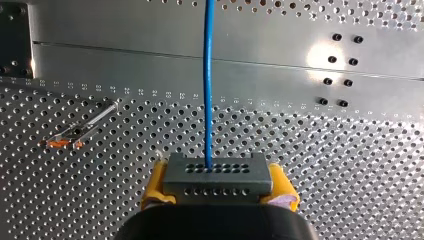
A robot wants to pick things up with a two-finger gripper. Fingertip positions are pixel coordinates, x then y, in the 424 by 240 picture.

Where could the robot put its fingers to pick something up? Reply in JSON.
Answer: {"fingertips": [[73, 110], [78, 156]]}

